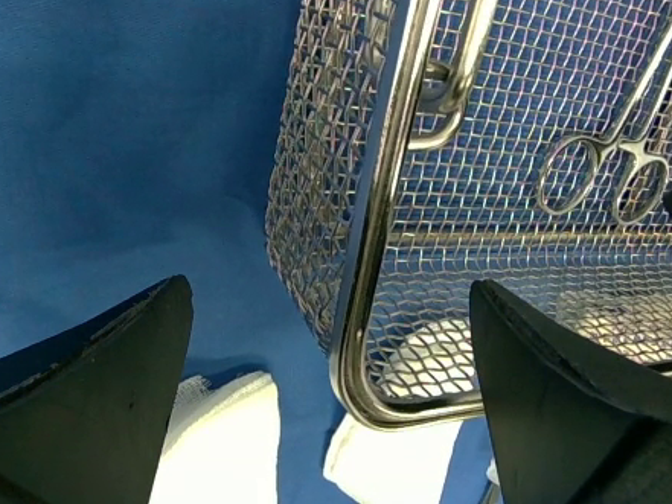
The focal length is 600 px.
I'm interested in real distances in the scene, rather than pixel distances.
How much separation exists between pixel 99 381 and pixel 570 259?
20.1 cm

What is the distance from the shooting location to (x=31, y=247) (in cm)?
15.7

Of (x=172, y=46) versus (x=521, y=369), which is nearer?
(x=521, y=369)

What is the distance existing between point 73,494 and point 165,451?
0.098 metres

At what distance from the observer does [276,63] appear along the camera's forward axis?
159mm

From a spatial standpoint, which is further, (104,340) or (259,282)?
(259,282)

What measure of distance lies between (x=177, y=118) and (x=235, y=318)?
69 mm

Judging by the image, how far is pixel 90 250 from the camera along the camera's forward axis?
0.537 feet

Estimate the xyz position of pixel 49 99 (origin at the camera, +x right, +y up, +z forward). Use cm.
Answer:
(-6.8, 3.6, 14.1)

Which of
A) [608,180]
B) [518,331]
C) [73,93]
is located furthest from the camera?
[608,180]

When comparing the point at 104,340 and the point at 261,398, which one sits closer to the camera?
the point at 104,340

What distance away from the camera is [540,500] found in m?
0.097

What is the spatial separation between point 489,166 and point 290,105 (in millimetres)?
89

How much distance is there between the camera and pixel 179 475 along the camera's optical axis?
0.632ft

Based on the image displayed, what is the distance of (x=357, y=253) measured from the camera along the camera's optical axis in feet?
0.298

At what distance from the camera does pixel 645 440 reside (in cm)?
6.2

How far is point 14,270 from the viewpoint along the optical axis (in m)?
0.158

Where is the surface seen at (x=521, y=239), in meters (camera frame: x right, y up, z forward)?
(0.073, 0.005, 0.232)

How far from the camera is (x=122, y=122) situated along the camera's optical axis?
151mm

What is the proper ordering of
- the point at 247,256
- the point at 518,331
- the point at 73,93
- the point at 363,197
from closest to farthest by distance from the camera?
the point at 363,197
the point at 518,331
the point at 73,93
the point at 247,256

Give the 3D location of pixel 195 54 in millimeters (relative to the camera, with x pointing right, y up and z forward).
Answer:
(-35, 50, 150)
